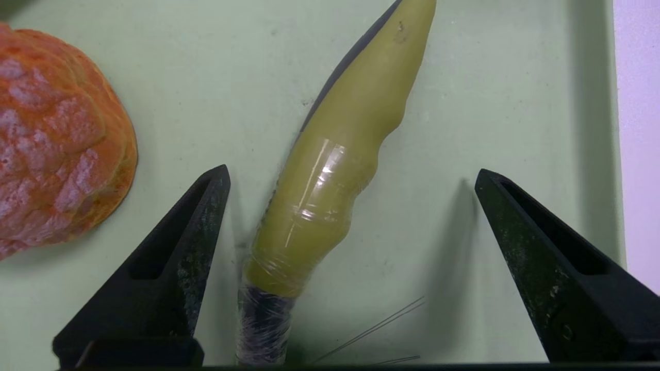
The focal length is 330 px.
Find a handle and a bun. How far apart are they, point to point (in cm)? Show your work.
Handle: pixel (335, 175), depth ≈ 10.3 cm
Bun: pixel (57, 150), depth ≈ 8.9 cm
Gap across the image ≈ 7.6 cm
Depth gap = 10.3 − 8.9 = 1.4 cm
Distance = √(gap across the image² + depth gap²) = √(7.6² + 1.4²) = 7.7 cm
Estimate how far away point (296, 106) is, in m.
0.129
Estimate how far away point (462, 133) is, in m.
0.132
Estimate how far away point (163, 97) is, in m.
0.128
